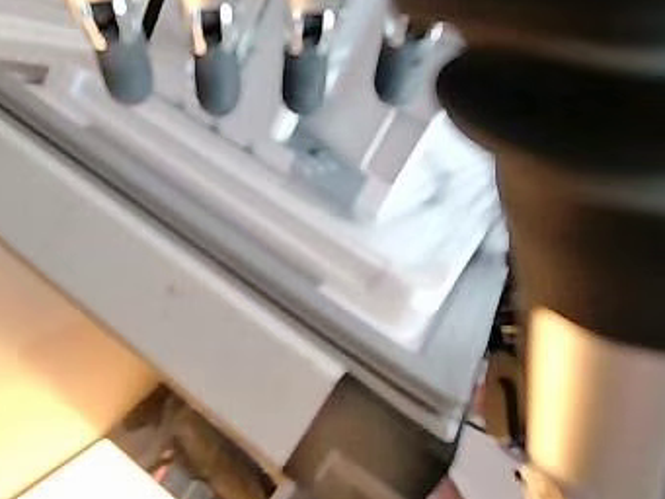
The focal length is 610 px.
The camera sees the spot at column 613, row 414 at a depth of 3.8 in.
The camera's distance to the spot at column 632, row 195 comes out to 2.5 in.
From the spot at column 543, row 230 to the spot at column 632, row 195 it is 0.5 in.
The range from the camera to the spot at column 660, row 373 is 3.4 in.
